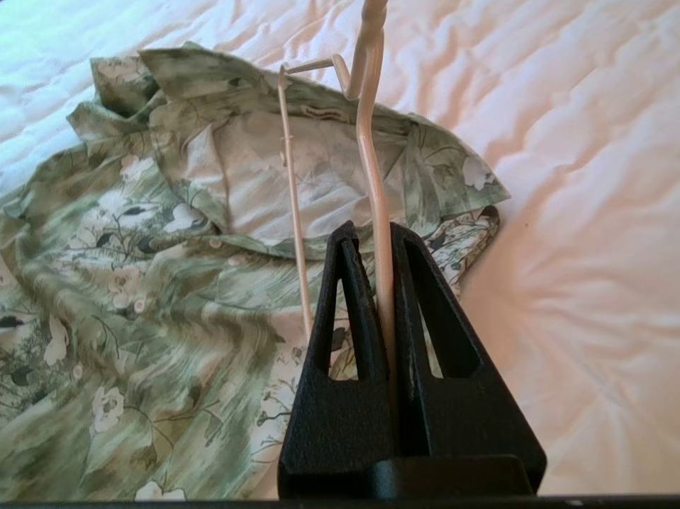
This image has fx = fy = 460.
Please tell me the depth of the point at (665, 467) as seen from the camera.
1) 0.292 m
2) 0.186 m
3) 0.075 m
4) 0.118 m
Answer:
1
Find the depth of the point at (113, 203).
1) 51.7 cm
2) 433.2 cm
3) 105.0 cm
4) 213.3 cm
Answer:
1
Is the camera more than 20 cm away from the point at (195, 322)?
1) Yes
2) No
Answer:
1
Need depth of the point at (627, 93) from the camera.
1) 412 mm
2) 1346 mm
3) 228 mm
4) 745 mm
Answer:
1
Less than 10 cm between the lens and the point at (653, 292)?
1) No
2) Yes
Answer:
1
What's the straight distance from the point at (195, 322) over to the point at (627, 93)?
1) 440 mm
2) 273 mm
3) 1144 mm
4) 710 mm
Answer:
1
